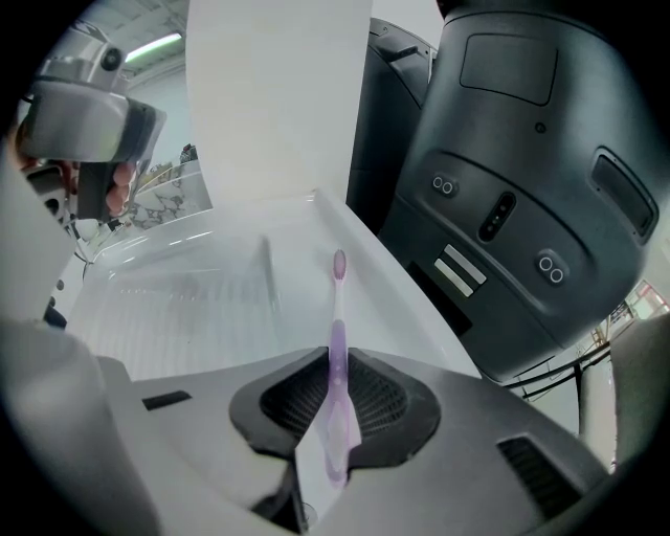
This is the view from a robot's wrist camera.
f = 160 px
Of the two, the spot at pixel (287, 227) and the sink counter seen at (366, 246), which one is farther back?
the spot at pixel (287, 227)
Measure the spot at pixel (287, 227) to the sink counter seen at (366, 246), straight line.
115 millimeters
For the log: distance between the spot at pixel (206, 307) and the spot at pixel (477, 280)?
424 millimeters
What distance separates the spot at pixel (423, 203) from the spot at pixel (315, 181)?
229 millimeters
